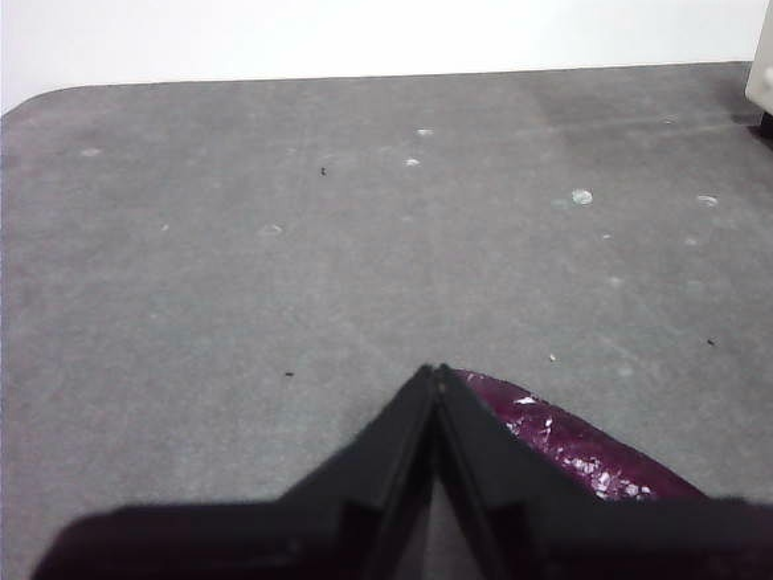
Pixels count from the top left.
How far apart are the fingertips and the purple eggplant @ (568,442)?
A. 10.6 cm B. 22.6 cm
A
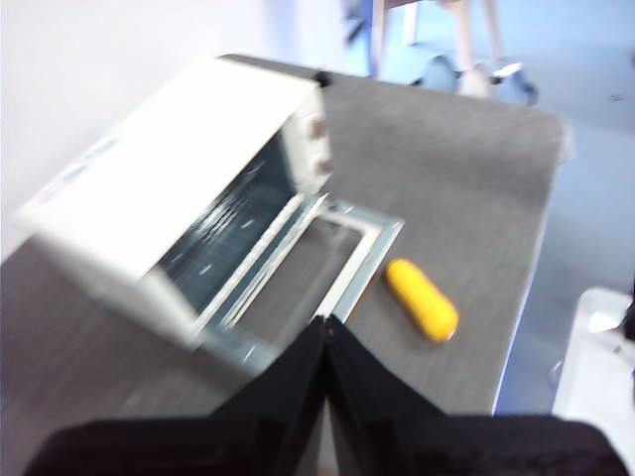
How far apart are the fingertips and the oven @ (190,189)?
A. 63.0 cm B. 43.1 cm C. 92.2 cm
B
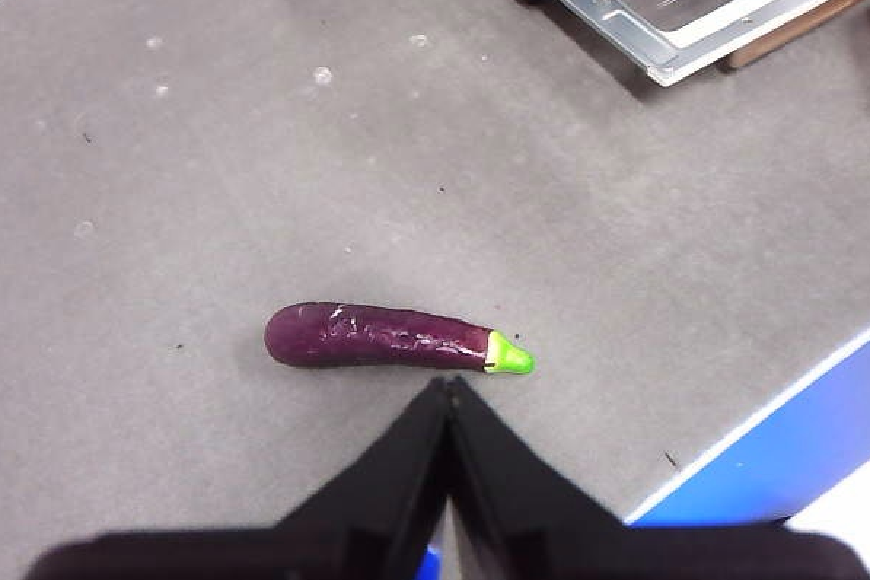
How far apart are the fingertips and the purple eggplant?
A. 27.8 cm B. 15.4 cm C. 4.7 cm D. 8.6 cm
A
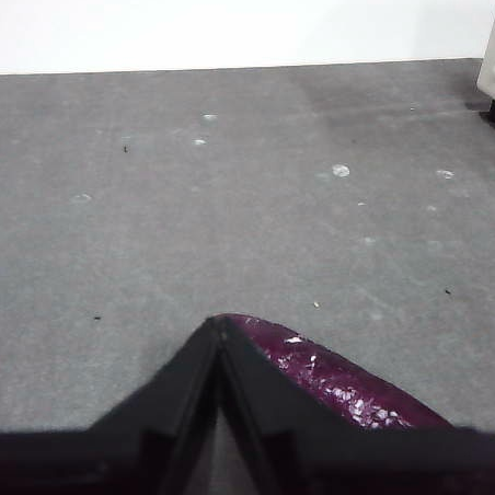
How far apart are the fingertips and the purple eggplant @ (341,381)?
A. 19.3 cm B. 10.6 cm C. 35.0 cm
B
